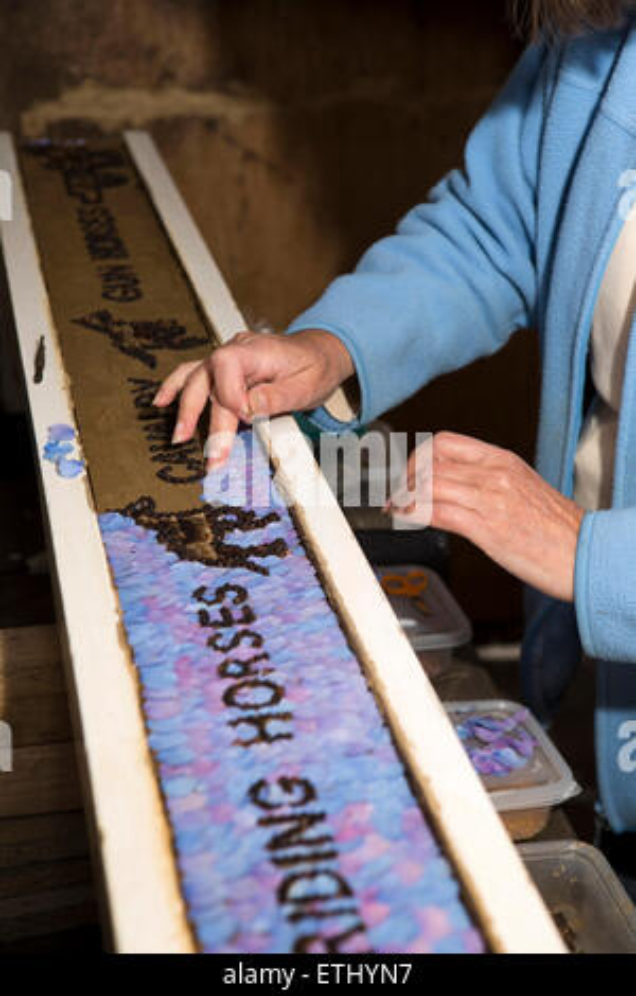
[request] How far does the camera sit from the jacket sleeve at 446,261?
[reply] 1.73 metres
[request] How far does the camera sit from the point at 611,363?
[reply] 1.62 metres
[request] How far does the camera sit from the plastic container of petals at 514,761?
[reply] 1.52 metres
[request] How far does the camera sit from the point at 405,365?
[reply] 1.70 metres
[request] How far does the camera sit from the point at 533,170?
[reply] 1.70 metres
